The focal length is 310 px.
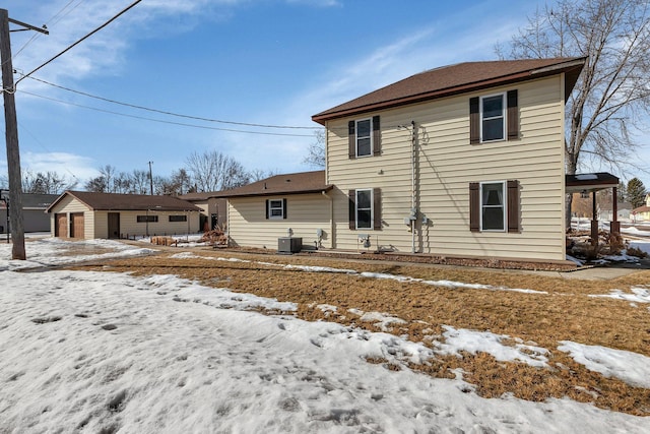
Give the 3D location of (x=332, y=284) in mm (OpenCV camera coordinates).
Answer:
(174, 1527, 6973)

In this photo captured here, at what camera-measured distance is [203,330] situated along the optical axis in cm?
411

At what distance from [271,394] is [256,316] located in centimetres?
228

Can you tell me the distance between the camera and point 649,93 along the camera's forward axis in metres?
15.5

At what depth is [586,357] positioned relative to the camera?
133 inches

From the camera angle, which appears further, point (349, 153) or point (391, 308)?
point (349, 153)

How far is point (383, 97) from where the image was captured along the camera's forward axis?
468 inches

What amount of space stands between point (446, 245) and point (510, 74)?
5531 mm

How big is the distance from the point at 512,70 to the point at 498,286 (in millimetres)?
6790

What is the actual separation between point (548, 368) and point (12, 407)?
491 cm

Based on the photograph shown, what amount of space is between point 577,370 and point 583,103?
20.4 meters

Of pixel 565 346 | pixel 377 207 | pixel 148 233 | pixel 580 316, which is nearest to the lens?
pixel 565 346

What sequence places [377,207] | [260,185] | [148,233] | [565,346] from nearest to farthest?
[565,346] < [377,207] < [260,185] < [148,233]

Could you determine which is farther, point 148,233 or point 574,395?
point 148,233

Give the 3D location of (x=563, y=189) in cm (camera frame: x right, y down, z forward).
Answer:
(672, -77, 863)

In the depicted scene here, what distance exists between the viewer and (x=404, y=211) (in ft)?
36.7

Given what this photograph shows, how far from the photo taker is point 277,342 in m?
3.86

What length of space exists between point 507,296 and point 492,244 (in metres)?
4.35

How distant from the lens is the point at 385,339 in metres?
3.87

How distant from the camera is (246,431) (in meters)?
2.11

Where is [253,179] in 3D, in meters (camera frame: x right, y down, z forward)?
(-12.78, -6.71, 54.66)

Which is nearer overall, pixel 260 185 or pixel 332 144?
pixel 332 144

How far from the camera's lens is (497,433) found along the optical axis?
2215mm
